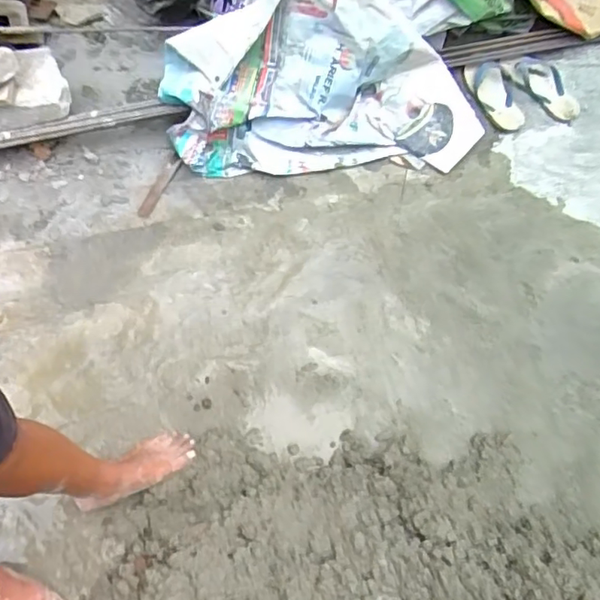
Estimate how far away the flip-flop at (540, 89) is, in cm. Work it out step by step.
Opposite edges: (508, 60), (575, 119)
Real size ≈ 24.8 cm
Size in the image = √((575 − 508)² + (119 − 60)²) = 89 px
Focal length ≈ 570 px
Distance from the camera = focal length × real size ÷ size in the image = 570 × 24.8 ÷ 89 = 158.8 cm
